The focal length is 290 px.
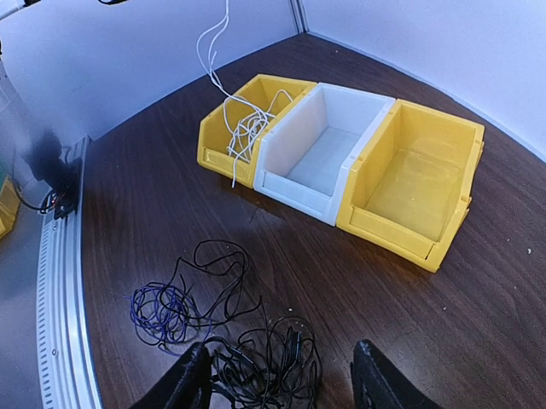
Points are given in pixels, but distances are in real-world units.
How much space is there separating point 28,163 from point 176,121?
1.124 ft

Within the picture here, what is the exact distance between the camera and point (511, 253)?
10.05 inches

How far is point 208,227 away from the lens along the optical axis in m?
0.387

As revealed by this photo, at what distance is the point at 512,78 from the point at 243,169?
0.443 m

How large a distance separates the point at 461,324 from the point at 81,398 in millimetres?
465

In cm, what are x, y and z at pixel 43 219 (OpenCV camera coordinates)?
(-53.4, 3.9, 51.4)

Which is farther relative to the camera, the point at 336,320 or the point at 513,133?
the point at 513,133

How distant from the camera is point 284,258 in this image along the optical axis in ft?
1.090

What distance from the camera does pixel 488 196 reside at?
0.307m

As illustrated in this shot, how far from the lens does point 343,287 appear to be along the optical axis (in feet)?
0.960

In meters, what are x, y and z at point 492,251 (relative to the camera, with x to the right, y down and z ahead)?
(0.247, 0.056, 0.265)

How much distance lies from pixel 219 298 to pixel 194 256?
2.40 inches

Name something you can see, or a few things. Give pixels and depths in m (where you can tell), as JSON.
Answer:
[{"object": "yellow bin", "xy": [215, 145], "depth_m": 0.431}, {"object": "purple cord", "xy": [158, 311]}]

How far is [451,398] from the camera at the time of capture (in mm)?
192

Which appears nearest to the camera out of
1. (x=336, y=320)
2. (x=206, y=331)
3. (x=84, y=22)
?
(x=336, y=320)

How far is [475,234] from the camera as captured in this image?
28.4 centimetres

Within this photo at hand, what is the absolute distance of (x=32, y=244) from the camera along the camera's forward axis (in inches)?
18.59

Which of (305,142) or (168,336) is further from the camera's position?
(305,142)
